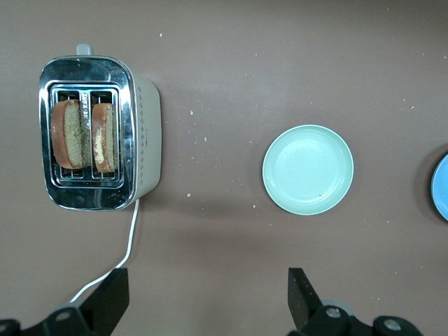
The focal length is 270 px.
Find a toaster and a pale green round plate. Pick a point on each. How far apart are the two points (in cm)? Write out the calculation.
Toaster: pixel (92, 80), depth: about 41.6 cm
Pale green round plate: pixel (309, 161), depth: about 60.3 cm
Difference in the image plane: about 40.8 cm
Depth difference = 60.3 - 41.6 = 18.7 cm
Total distance = sqrt(difference in the image plane^2 + depth difference^2) = sqrt(40.8^2 + 18.7^2) = 44.9 cm
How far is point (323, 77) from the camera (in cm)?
58.4
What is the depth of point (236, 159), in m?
0.61
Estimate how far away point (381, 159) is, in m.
0.60
